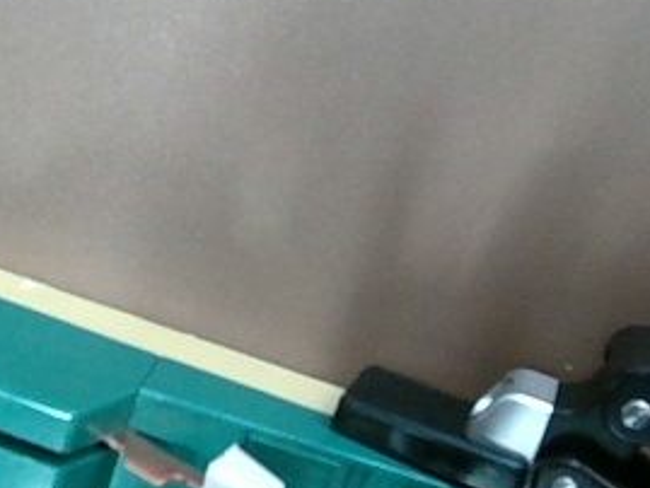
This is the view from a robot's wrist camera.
The depth of the spot at <109, 148> is 7.4 inches.
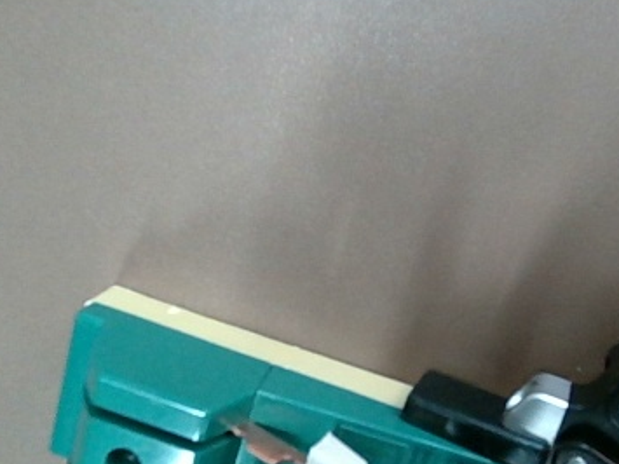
The depth of the spot at <457, 126> is 6.7 inches.
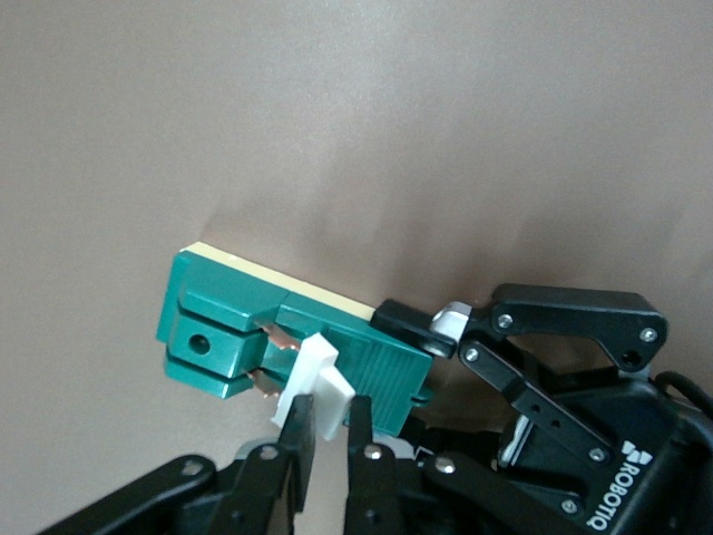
The depth of the spot at <365, 392> is 7.2 inches.
